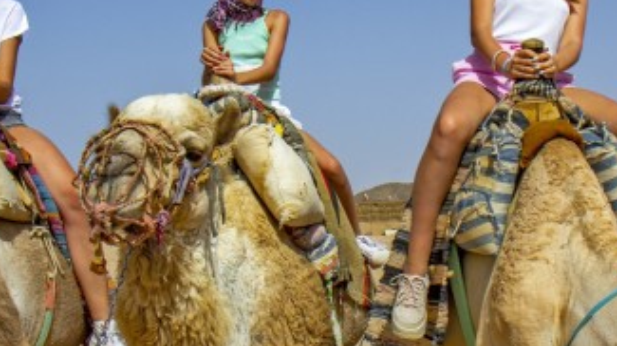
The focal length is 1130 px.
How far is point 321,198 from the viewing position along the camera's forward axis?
5300mm

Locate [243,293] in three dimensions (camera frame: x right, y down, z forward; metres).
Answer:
(-0.27, 0.51, 4.75)

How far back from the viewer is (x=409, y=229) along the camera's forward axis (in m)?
5.22

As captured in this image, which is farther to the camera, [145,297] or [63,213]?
[63,213]

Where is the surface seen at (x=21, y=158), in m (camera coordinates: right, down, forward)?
(-1.41, -0.07, 5.59)

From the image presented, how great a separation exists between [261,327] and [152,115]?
103cm

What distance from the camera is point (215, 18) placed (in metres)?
6.55

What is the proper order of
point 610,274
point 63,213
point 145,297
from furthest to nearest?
point 63,213 → point 145,297 → point 610,274

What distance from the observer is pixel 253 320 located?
477 centimetres

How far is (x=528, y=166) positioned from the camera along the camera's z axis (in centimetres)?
455

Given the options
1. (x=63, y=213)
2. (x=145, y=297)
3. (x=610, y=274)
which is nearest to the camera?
(x=610, y=274)

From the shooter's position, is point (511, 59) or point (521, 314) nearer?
point (521, 314)

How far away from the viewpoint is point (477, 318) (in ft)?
15.3

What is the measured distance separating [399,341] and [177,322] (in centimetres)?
115

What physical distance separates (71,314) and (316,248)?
1.44m

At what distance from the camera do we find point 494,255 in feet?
14.9

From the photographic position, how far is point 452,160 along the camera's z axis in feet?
16.6

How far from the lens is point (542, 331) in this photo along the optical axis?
13.0 feet

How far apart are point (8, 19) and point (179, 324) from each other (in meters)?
2.49

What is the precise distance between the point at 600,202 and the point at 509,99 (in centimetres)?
84

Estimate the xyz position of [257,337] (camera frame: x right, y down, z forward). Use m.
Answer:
(-0.22, 0.70, 4.77)

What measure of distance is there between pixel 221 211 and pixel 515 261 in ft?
4.36

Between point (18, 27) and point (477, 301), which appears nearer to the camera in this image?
point (477, 301)
